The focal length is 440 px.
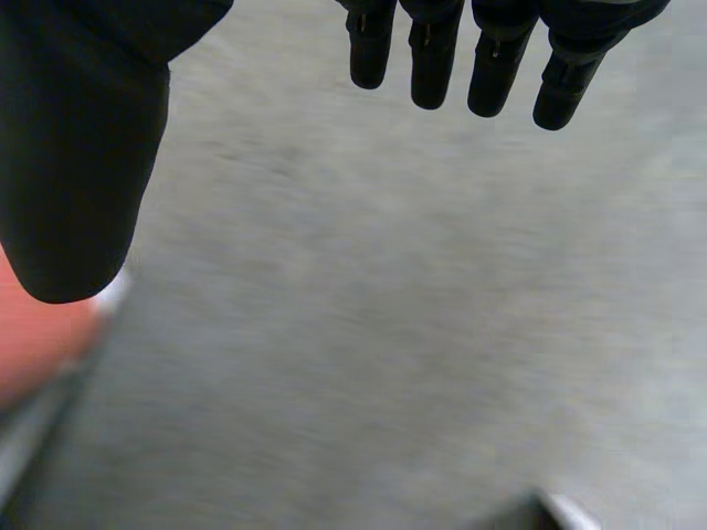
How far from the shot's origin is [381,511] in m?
0.896

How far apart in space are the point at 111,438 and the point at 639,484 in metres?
1.184

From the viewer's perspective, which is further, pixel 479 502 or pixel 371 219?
pixel 479 502

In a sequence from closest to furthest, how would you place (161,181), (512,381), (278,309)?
(161,181) → (278,309) → (512,381)

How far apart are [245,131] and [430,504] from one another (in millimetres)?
829

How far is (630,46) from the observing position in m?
0.650

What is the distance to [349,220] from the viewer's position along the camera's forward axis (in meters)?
0.651

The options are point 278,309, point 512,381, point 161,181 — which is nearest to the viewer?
point 161,181

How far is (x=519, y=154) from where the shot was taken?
2.209ft

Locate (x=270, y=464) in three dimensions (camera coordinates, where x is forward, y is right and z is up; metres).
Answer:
(0.787, -0.145, -0.369)

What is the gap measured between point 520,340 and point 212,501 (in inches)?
25.24

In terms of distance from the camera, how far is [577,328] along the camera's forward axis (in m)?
0.829

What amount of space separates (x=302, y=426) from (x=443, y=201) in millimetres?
460

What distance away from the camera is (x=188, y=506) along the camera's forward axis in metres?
0.783

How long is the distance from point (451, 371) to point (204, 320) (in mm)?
444

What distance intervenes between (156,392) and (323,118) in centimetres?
49.2

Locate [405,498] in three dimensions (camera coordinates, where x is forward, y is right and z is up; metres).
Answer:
(0.898, 0.117, -0.493)

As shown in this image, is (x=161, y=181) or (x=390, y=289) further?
(x=390, y=289)

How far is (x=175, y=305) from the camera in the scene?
64.0cm

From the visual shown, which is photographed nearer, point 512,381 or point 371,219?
point 371,219

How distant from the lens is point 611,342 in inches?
33.93

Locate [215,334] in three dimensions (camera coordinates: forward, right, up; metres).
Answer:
(0.671, -0.206, -0.112)

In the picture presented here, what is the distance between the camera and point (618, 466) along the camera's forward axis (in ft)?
3.334
